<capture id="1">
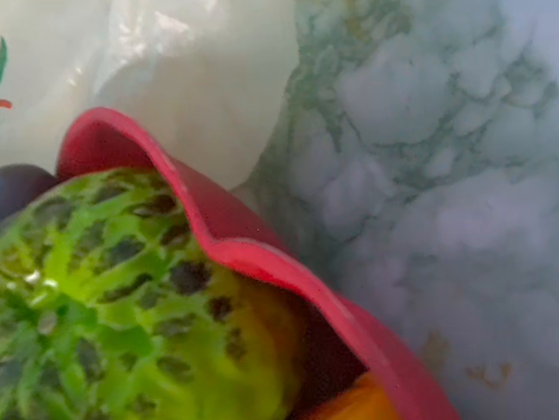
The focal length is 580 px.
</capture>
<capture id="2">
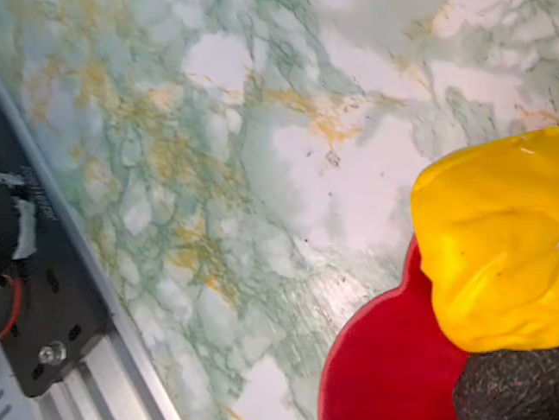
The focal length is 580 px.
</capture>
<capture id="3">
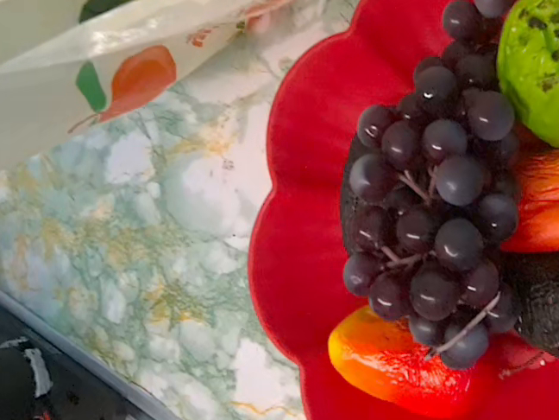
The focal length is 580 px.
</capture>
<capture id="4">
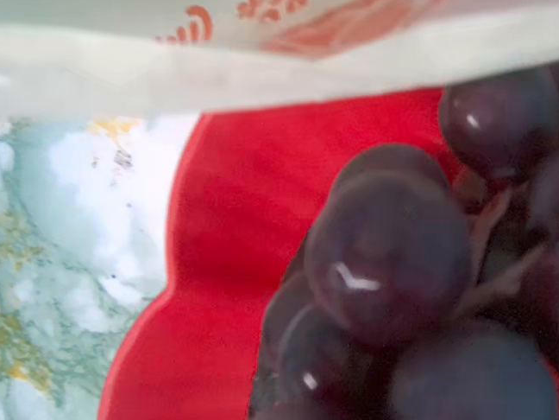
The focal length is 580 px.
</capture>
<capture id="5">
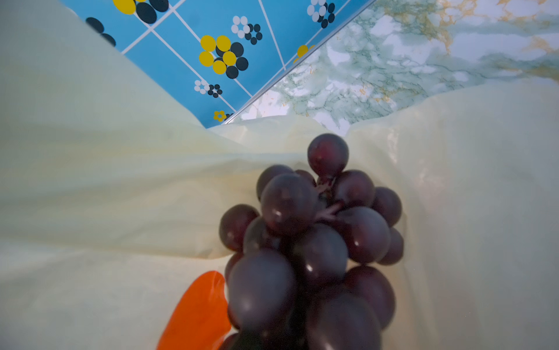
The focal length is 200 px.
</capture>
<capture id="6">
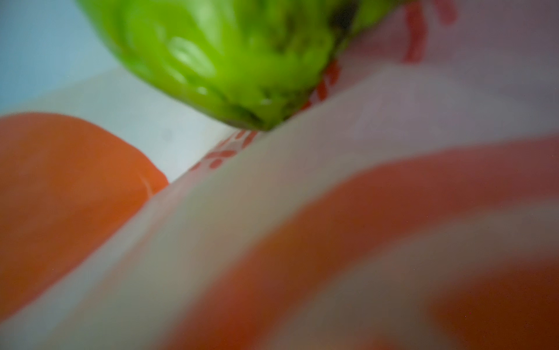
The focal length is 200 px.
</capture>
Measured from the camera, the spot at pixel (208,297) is 0.052 meters away.
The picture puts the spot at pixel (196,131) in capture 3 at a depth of 0.435 meters.
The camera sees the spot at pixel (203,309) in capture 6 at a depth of 0.053 meters.
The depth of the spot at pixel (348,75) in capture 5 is 0.335 meters.
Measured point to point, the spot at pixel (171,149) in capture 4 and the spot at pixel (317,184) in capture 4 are 0.087 meters apart.
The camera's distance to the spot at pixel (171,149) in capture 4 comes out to 0.249 meters.
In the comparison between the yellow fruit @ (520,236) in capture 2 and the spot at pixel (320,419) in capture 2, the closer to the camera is the yellow fruit @ (520,236) in capture 2.
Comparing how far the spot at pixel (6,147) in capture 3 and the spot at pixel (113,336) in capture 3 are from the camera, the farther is the spot at pixel (113,336) in capture 3.
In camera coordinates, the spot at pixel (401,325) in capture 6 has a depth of 0.036 meters.
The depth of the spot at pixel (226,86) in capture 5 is 0.464 meters.
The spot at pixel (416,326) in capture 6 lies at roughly 0.035 meters from the camera.
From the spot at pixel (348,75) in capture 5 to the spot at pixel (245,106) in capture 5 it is 0.279 meters.
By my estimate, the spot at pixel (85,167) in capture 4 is 0.277 meters from the camera.
